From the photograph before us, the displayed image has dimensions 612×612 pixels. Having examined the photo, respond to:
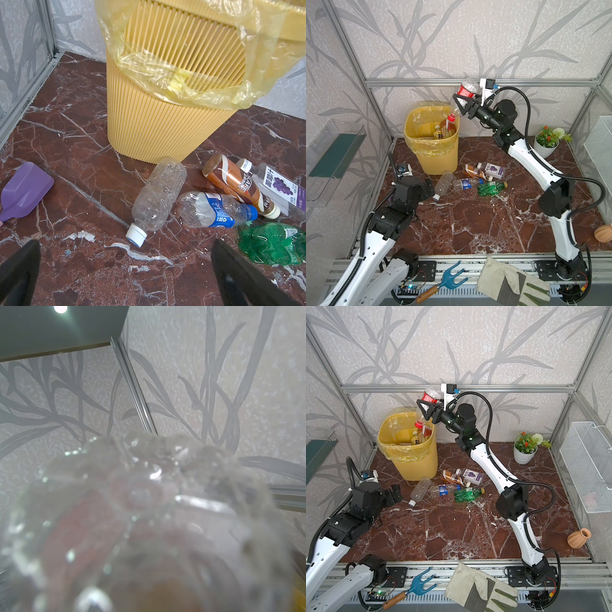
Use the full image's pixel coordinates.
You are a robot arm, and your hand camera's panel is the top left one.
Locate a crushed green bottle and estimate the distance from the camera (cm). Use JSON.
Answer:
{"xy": [273, 244], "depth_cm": 34.2}

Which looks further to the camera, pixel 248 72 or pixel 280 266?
pixel 280 266

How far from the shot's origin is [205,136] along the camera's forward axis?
30.4 centimetres

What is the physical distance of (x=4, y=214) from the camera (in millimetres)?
255

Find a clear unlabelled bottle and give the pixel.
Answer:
[158, 195]

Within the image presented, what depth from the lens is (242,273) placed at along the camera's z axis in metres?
0.08

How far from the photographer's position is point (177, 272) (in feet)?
1.03

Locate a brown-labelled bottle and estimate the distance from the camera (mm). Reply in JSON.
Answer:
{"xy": [236, 182], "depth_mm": 378}

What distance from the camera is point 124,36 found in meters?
0.16

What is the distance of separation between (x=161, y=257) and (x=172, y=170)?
147mm

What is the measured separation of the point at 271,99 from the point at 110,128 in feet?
1.85

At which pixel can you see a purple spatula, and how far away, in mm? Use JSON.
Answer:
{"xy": [21, 193], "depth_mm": 272}

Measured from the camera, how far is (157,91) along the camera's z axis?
0.21 metres

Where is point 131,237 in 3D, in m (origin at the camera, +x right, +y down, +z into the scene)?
(-0.037, 0.129, 0.277)

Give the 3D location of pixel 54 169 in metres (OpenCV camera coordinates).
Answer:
(-0.206, 0.032, 0.326)

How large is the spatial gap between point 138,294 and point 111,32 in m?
0.35

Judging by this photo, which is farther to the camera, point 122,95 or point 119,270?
point 119,270

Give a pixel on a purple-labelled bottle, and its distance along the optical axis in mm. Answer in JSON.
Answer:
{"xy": [284, 189], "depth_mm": 425}

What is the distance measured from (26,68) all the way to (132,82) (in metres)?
0.43

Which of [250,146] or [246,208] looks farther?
[250,146]

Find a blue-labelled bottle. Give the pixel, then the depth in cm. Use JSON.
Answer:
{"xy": [215, 210], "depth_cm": 33.7}

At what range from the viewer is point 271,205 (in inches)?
15.84

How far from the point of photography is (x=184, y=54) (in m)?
0.18
